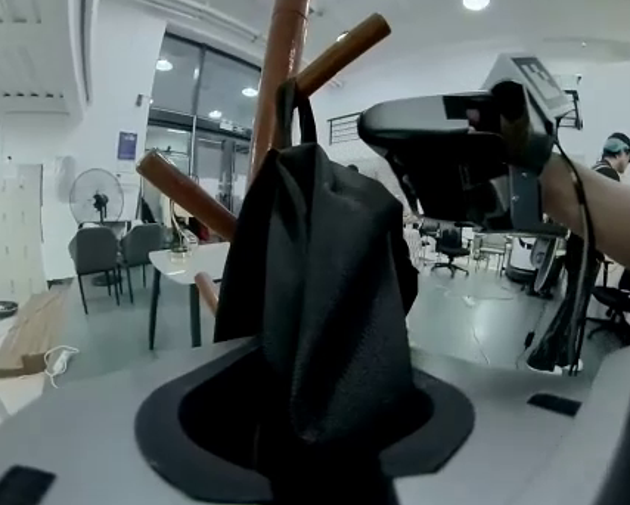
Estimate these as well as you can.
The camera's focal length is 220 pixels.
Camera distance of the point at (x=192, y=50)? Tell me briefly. Depth: 3.11 m.
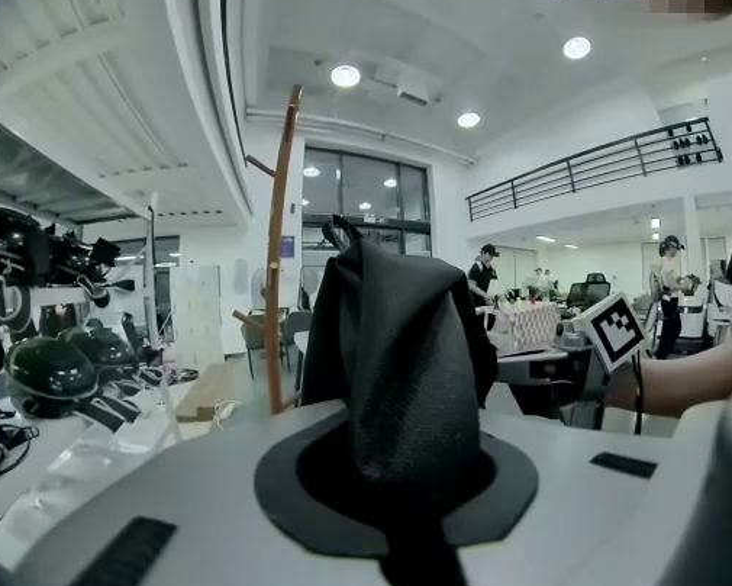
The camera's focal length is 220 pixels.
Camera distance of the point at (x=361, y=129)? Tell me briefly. Depth: 4.49 m.
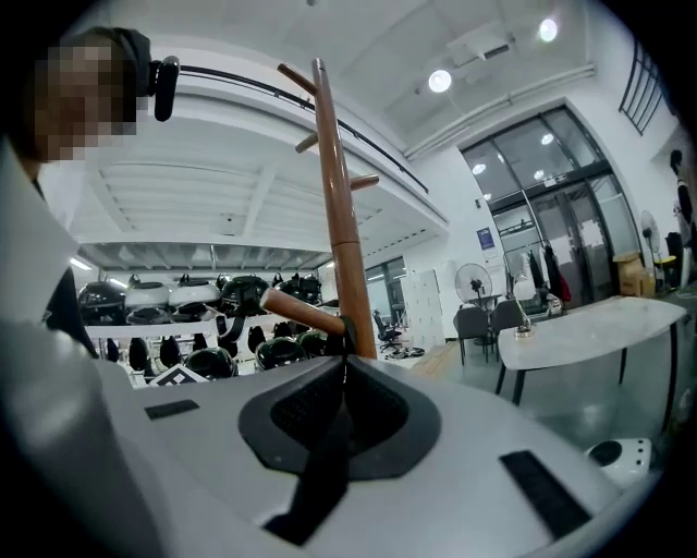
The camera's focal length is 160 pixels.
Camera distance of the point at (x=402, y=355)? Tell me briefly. Depth: 3.41 m.
